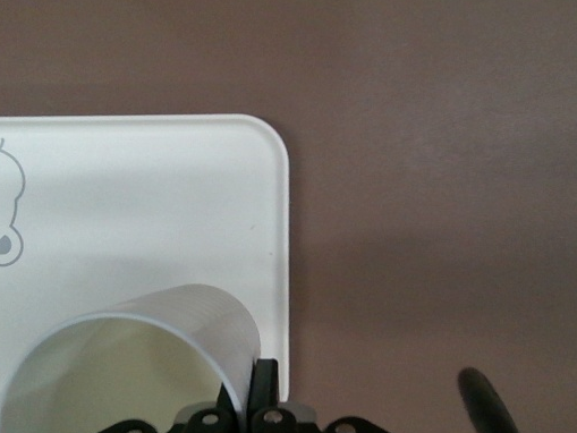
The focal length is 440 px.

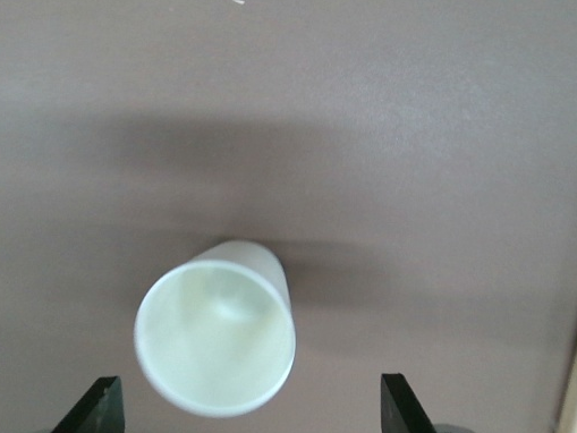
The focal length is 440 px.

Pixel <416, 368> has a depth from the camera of 28.4 centimeters.
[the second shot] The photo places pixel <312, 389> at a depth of 29.1 centimeters.
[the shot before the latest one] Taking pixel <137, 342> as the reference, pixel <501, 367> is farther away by 11.8 centimeters.
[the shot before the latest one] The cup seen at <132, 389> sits 18.6 centimeters from the camera.
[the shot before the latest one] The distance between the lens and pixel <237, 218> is 29.9 centimeters.
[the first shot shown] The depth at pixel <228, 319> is 18.3 centimeters.
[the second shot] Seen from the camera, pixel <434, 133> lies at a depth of 25.6 centimeters.
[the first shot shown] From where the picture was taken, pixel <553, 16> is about 28.6 centimeters away.
